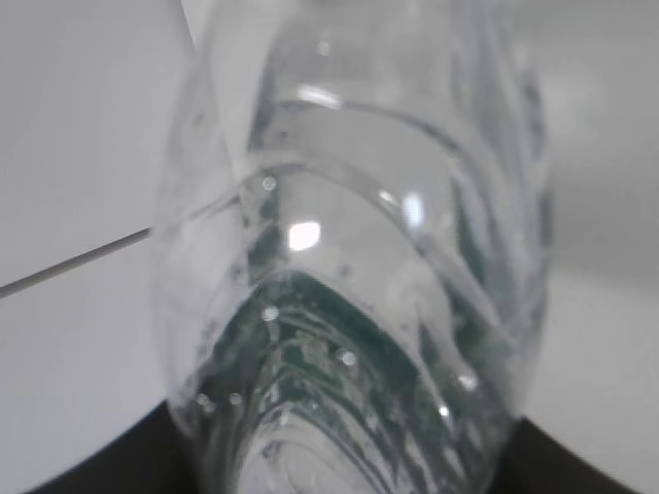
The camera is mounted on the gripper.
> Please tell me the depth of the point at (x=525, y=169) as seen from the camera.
Around 0.231 meters
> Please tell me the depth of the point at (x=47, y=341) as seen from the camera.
Around 0.369 meters
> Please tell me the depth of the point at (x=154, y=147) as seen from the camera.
Around 0.393 meters
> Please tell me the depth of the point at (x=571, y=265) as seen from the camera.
Around 0.236 meters
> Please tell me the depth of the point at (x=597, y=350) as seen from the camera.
Around 0.243 meters
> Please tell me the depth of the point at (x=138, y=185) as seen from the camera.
Around 0.387 meters
